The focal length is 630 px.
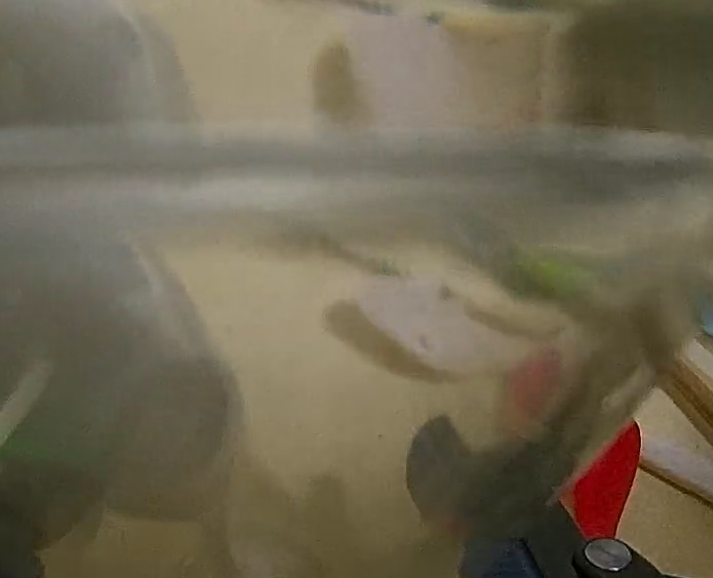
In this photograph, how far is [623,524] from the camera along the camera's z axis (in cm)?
15.7

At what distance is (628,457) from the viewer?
0.169 metres

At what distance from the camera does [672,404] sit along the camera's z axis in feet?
0.625

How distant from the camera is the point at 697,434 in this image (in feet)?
0.597

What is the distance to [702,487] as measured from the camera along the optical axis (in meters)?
0.166

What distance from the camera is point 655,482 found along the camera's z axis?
16.7cm
